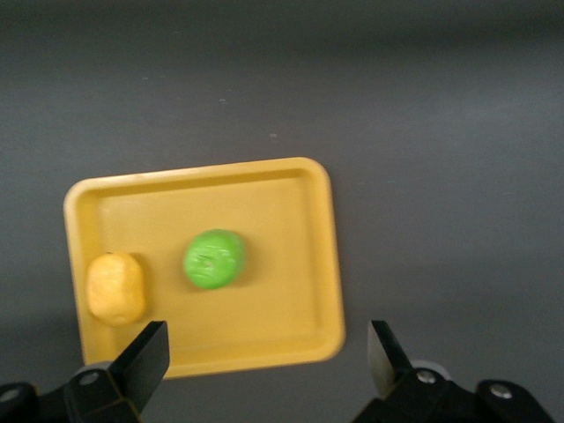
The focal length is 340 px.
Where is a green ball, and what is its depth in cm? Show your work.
Pixel: (214, 257)
Edge pixels: (183, 259), (244, 259)
Span in pixels = 244 − 183 = 61 px
Real span ≈ 7.2 cm
Distance = focal length × real span / span in pixels = 340 × 7.2 / 61 = 40.1 cm
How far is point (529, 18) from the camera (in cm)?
46.8
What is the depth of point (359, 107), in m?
0.461
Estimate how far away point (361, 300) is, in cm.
46.9
